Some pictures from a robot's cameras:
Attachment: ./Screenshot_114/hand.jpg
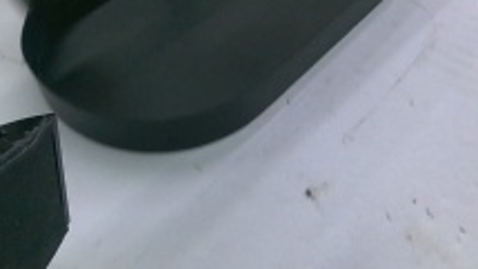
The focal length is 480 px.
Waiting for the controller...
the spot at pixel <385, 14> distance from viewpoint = 12.6 inches.
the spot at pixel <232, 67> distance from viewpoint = 11.3 inches.
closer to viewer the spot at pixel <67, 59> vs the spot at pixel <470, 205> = The spot at pixel <470, 205>.
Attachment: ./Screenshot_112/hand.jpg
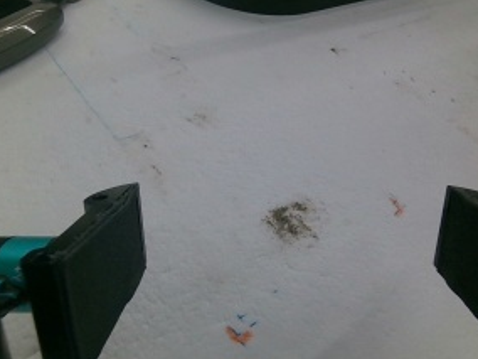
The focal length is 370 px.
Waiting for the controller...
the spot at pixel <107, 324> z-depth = 3.0 inches.
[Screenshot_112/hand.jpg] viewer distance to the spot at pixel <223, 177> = 6.7 inches.
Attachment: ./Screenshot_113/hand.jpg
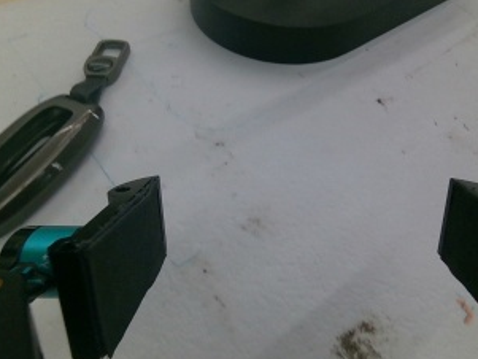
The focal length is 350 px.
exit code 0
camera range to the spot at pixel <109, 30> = 10.5 inches.
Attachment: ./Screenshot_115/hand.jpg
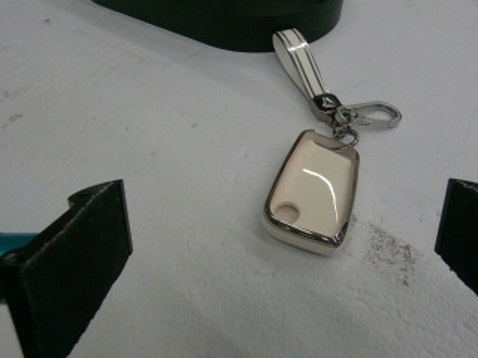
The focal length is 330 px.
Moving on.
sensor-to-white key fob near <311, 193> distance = 6.5 inches.
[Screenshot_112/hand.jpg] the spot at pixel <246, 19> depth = 10.8 inches.
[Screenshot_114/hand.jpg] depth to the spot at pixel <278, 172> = 9.8 inches.
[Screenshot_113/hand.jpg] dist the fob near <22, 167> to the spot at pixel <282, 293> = 5.4 inches.
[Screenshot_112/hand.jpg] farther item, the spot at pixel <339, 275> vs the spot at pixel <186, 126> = The spot at pixel <186, 126>.
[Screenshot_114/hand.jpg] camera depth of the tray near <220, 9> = 12.4 inches.
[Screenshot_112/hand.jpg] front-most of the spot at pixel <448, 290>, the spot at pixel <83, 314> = The spot at pixel <83, 314>.
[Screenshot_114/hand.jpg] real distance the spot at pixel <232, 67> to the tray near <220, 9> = 2.0 inches.
